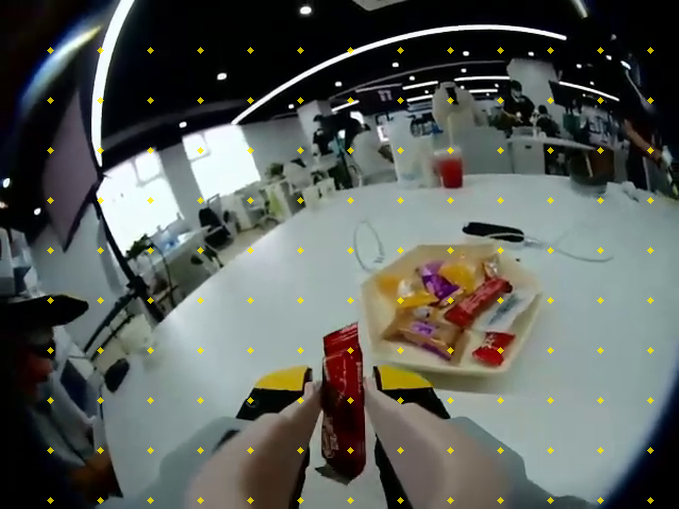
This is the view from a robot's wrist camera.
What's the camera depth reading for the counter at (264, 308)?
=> It's 14.3 inches away.
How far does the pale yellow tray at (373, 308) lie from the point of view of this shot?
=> Estimated at 10.4 inches.
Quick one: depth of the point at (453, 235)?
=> It's about 14.9 inches away.
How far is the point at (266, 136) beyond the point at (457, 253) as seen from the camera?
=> Around 188.5 inches deeper.
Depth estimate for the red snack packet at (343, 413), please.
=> 3.8 inches, roughly.
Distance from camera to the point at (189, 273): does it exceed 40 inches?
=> yep
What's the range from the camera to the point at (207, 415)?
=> Looks like 7.4 inches.
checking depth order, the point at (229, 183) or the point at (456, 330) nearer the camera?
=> The point at (456, 330) is closer to the camera.
